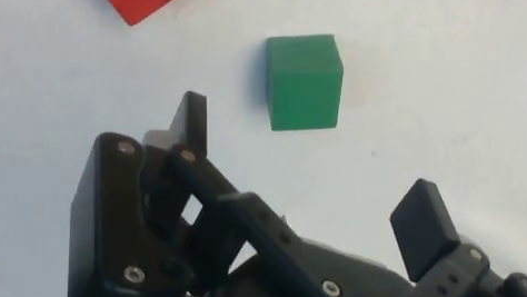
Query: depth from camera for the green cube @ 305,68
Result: 47.3 cm
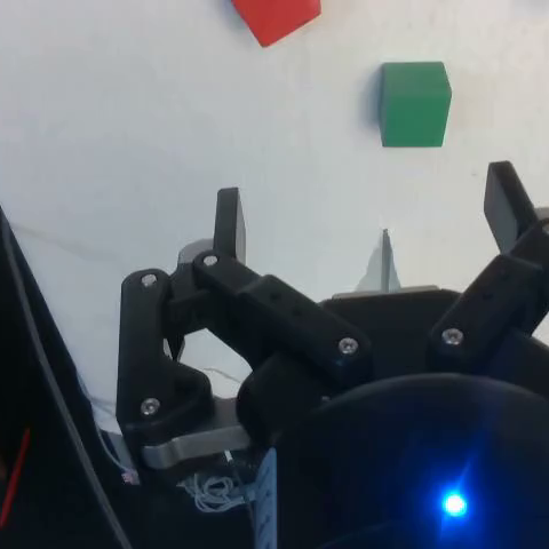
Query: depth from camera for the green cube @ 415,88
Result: 54.1 cm
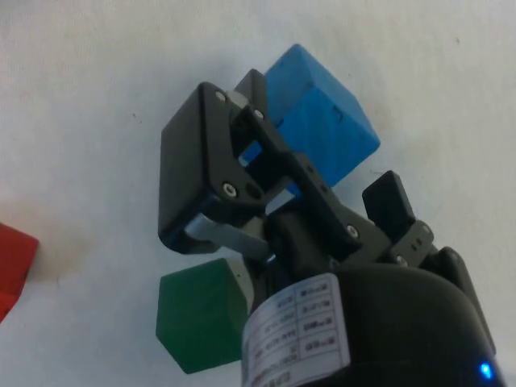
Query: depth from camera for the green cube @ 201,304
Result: 31.6 cm
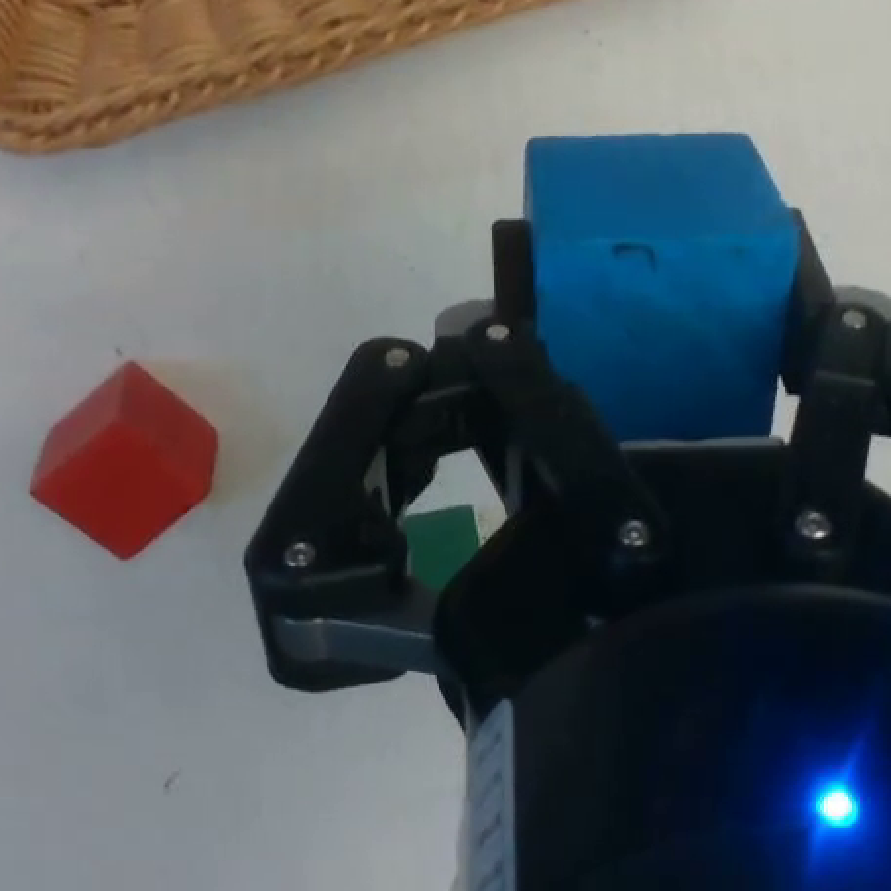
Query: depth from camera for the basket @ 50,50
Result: 39.4 cm
